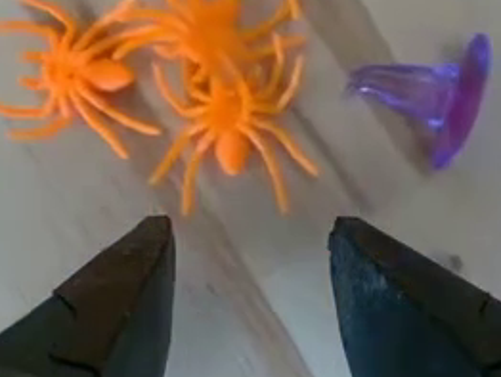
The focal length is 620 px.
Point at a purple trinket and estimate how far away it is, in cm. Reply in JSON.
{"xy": [433, 100], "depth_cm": 11.4}
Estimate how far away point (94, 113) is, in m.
0.117
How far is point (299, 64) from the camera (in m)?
0.115
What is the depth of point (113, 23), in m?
0.113
